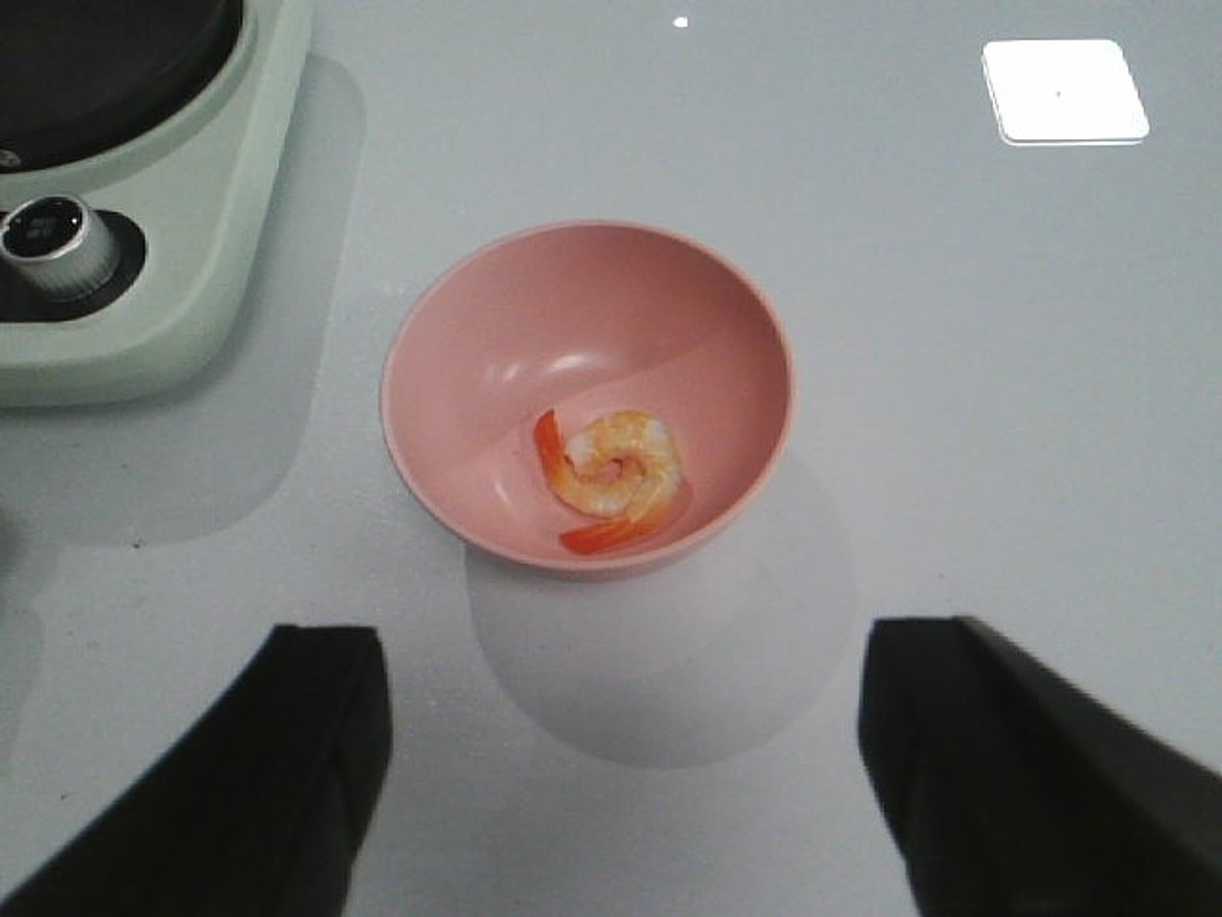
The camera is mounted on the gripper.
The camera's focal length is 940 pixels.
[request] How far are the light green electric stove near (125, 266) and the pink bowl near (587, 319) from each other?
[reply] 0.166 m
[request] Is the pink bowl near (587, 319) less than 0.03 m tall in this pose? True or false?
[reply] false
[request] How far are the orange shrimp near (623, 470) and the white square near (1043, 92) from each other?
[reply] 0.291 m
